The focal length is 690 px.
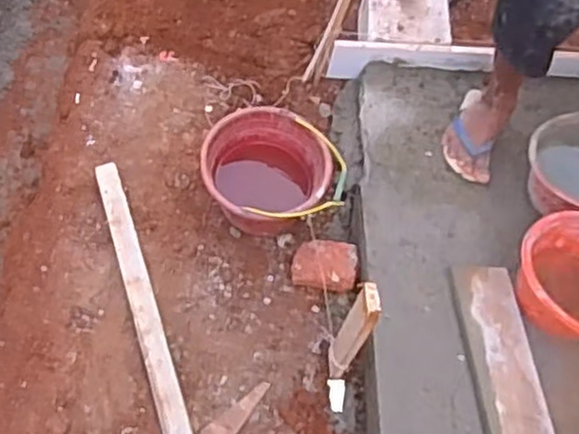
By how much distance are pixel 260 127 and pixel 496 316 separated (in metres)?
0.633

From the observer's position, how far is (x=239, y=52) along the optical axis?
193.4cm

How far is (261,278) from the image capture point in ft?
5.492

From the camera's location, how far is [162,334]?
154.3 cm

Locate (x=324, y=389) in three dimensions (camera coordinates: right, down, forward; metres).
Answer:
(0.061, 0.352, 1.563)

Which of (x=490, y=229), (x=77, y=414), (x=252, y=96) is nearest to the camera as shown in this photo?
(x=77, y=414)

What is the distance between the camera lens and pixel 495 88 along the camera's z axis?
1.678 metres

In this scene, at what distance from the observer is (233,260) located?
1689 millimetres

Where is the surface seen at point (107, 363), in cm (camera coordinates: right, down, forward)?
(-40.3, 32.0, 153.4)

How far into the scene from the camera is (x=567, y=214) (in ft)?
5.024

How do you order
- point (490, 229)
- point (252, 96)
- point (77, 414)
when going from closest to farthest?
point (77, 414) → point (490, 229) → point (252, 96)

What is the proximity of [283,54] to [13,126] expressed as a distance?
1.343m

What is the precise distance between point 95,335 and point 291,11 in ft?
3.625

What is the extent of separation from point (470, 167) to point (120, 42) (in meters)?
0.995

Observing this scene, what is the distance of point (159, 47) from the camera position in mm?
1946

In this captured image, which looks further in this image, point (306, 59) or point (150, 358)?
point (306, 59)

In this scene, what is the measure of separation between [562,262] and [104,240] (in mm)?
1004

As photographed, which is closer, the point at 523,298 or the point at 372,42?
the point at 523,298

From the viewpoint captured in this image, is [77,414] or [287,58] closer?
[77,414]

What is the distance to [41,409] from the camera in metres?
1.453

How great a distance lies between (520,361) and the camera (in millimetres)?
1497

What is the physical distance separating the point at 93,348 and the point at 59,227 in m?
0.322

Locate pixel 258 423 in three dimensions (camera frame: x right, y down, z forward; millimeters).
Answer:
(-75, 419, 1523)
